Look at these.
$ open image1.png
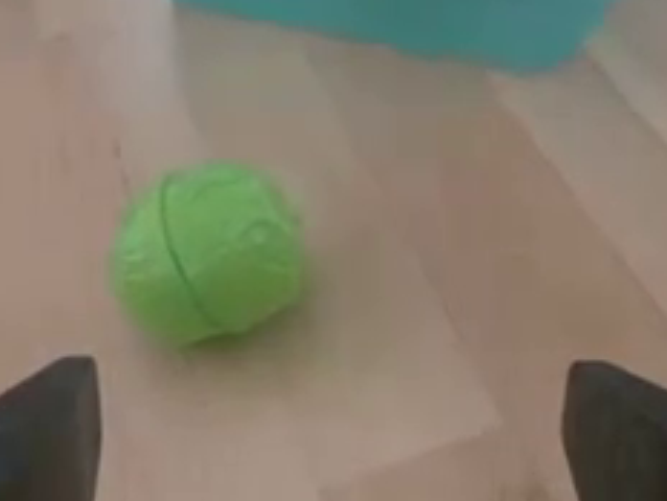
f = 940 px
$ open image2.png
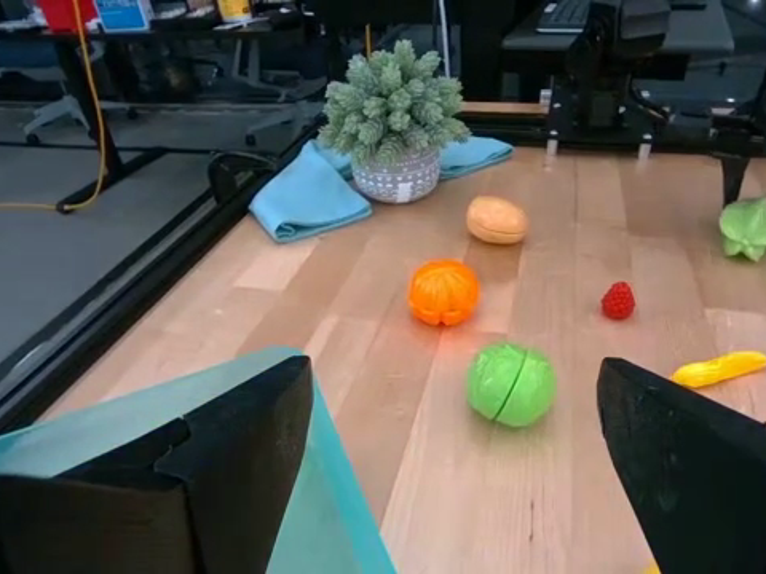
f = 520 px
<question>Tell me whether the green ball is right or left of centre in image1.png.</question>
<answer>left</answer>
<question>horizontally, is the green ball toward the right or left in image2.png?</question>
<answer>right</answer>
